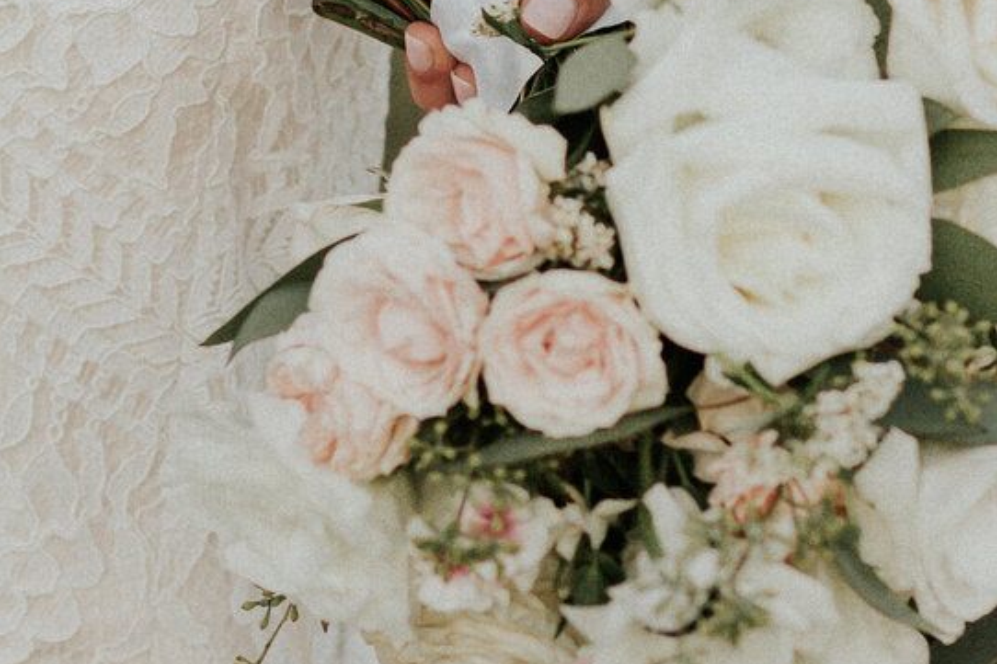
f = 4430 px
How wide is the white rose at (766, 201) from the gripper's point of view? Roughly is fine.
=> about 9 centimeters
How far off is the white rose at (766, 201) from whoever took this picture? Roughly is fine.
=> about 114 centimeters
